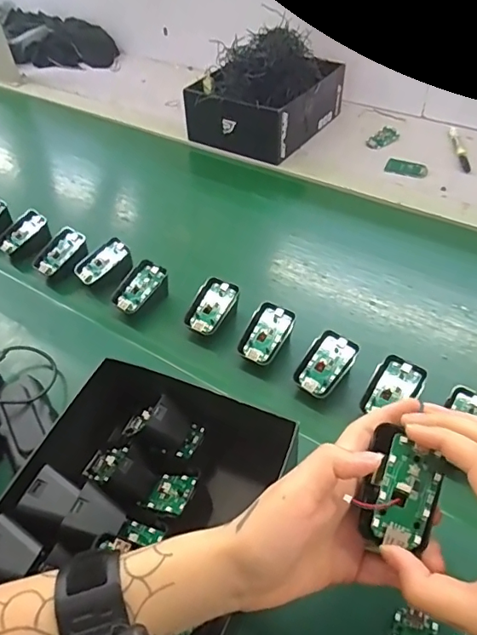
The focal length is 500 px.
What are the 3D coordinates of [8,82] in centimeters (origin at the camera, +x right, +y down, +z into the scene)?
(-52.5, -53.7, 113.4)

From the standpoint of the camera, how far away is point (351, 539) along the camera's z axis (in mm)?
302

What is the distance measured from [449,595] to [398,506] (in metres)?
0.051

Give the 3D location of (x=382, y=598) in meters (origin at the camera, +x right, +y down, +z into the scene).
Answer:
(0.107, 0.209, 0.368)

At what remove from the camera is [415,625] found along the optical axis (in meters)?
0.354

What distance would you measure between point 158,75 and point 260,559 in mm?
1127

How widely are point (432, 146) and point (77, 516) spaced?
30.30 inches

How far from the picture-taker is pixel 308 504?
0.269 m

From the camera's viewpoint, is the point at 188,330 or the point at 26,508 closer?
the point at 26,508

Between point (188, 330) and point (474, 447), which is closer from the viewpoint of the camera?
point (474, 447)

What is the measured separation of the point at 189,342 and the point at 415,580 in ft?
1.159

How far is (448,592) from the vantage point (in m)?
0.254

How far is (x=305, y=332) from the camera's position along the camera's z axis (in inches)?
21.84

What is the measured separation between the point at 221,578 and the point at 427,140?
798 millimetres

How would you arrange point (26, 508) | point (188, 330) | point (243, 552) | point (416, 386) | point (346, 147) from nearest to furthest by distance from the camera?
point (243, 552)
point (26, 508)
point (416, 386)
point (188, 330)
point (346, 147)

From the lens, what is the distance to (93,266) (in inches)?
24.65

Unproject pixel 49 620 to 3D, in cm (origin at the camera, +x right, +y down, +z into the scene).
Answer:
(-9.9, 15.8, 25.9)

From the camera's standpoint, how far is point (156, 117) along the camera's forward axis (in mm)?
1011

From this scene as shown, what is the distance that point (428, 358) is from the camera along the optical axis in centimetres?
53.3

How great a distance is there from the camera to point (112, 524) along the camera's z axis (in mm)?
369

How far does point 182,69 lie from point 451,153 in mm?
665

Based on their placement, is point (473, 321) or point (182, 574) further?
point (473, 321)

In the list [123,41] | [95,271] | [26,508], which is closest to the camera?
[26,508]
